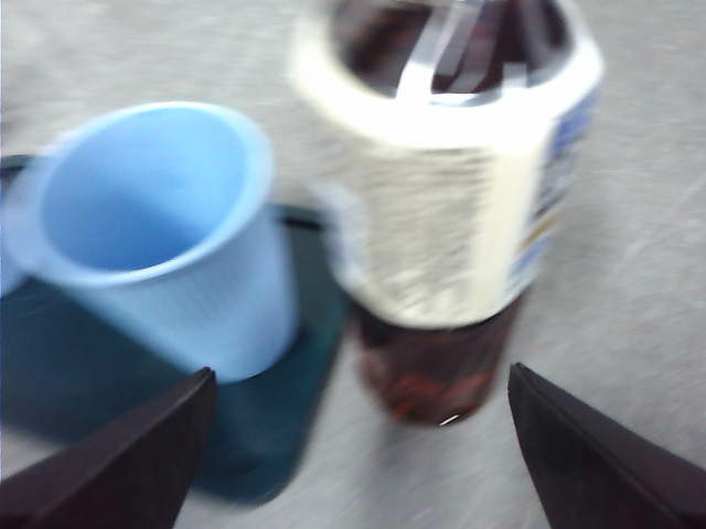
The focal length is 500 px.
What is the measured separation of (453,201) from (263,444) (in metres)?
0.16

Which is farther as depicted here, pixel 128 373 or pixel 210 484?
pixel 128 373

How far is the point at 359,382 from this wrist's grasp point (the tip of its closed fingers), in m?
0.12

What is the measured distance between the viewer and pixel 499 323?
15.7 centimetres

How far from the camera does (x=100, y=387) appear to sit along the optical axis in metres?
0.24

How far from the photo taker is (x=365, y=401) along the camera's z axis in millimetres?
233

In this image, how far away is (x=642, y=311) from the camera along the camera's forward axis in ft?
0.82

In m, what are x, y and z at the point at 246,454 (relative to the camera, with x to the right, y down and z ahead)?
(-0.051, 0.085, 0.220)

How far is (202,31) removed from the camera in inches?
16.64

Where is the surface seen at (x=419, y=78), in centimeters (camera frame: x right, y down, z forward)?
(1.0, -3.3, 8.8)

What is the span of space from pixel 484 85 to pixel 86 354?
24.3 centimetres

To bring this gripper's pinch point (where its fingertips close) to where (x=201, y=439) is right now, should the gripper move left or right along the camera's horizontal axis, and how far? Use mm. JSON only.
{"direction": "left", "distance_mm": 37}

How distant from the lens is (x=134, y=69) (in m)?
0.40

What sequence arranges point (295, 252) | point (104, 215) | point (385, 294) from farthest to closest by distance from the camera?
point (295, 252) → point (104, 215) → point (385, 294)

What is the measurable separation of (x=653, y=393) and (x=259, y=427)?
0.590 ft

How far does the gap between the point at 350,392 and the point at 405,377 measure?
55mm

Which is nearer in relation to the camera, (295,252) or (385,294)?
(385,294)

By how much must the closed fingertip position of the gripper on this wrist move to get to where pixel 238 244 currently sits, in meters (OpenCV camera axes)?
(-0.040, -0.036, 0.036)

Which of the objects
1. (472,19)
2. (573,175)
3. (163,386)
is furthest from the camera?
(573,175)

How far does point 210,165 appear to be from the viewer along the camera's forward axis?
0.21 metres

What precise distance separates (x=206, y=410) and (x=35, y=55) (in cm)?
43.5

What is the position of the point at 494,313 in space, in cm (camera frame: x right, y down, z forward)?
(3.9, 1.5, 14.5)

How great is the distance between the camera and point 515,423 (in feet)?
0.38

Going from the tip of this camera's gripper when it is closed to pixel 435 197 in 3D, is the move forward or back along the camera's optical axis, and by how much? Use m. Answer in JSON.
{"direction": "back", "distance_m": 0.021}

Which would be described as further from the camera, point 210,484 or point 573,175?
point 573,175

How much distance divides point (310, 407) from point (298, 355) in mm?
27

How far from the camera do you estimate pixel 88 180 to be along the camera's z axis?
19.0cm
